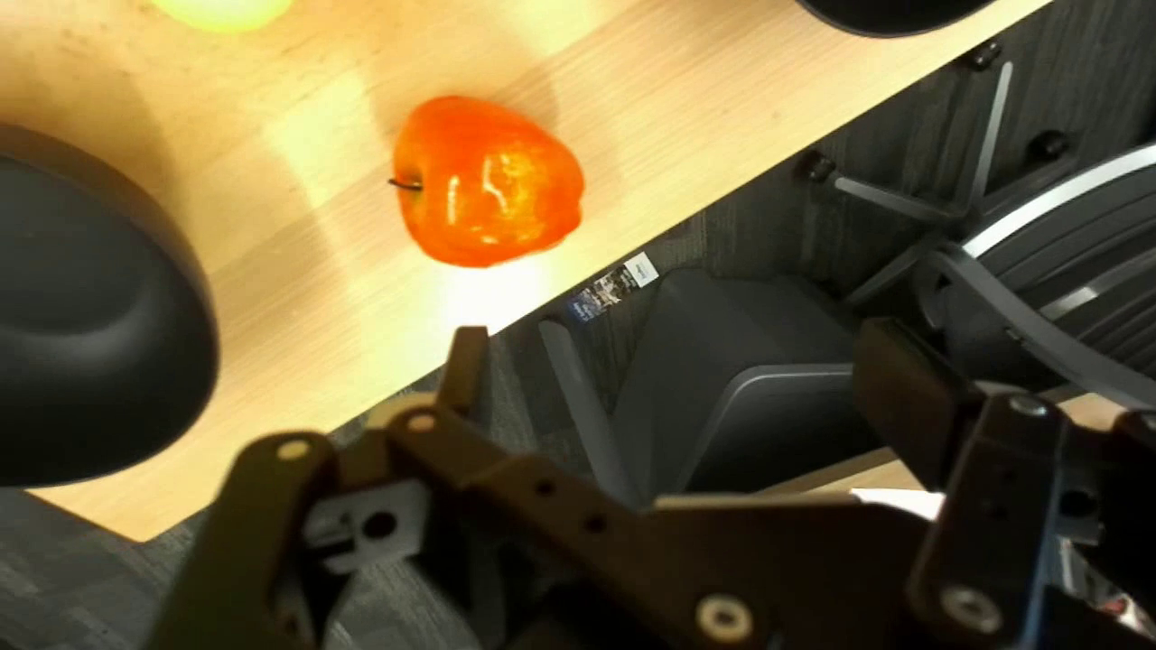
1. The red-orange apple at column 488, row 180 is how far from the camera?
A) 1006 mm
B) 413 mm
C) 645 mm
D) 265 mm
D
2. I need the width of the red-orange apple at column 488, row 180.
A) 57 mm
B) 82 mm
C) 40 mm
B
